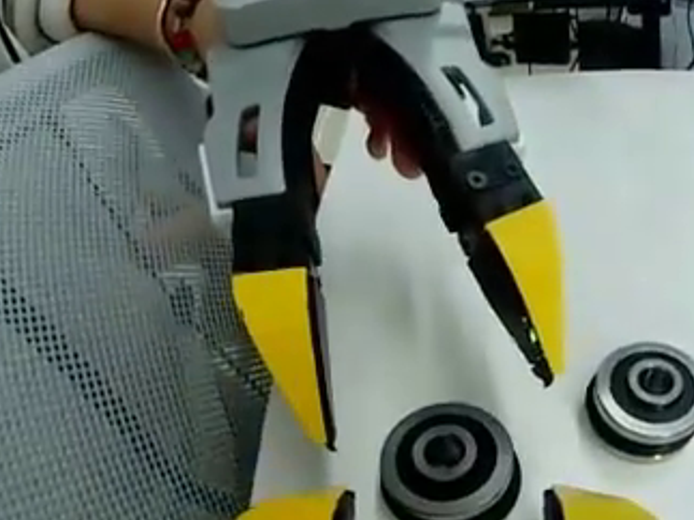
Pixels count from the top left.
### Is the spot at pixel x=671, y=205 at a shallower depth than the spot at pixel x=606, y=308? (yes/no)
no

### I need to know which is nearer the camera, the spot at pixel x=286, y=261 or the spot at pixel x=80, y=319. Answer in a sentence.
Between the spot at pixel x=286, y=261 and the spot at pixel x=80, y=319, the lens is nearest to the spot at pixel x=286, y=261.

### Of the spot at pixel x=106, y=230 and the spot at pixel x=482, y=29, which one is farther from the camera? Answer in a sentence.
Comparing the spot at pixel x=106, y=230 and the spot at pixel x=482, y=29, the more distant object is the spot at pixel x=482, y=29.

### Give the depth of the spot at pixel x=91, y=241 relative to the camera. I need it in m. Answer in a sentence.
The range from the camera to the spot at pixel x=91, y=241 is 0.195 m.

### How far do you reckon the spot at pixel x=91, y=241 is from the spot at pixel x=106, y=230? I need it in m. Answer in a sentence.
The spot at pixel x=106, y=230 lies at a distance from the spot at pixel x=91, y=241 of about 0.012 m.

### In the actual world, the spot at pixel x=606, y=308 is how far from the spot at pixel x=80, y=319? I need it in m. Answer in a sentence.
The direct distance between the spot at pixel x=606, y=308 and the spot at pixel x=80, y=319 works out to 0.232 m.

